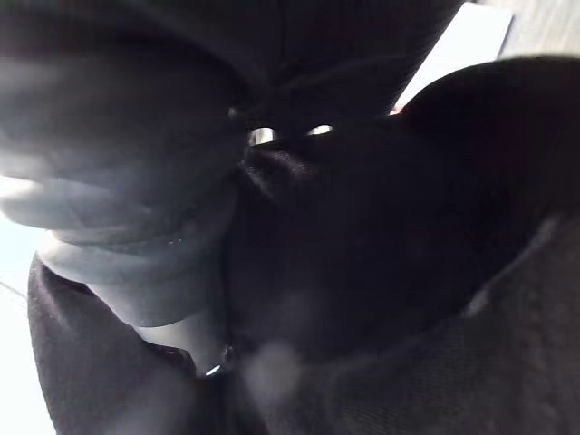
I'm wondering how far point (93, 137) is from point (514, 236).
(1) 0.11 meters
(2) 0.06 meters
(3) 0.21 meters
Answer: (1) 0.11 meters
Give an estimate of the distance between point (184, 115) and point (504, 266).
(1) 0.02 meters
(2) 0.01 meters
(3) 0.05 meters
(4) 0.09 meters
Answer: (4) 0.09 meters
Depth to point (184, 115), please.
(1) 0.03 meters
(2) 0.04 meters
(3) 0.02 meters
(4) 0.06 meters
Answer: (4) 0.06 meters
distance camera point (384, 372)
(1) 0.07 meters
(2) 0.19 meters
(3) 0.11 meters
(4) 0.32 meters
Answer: (1) 0.07 meters
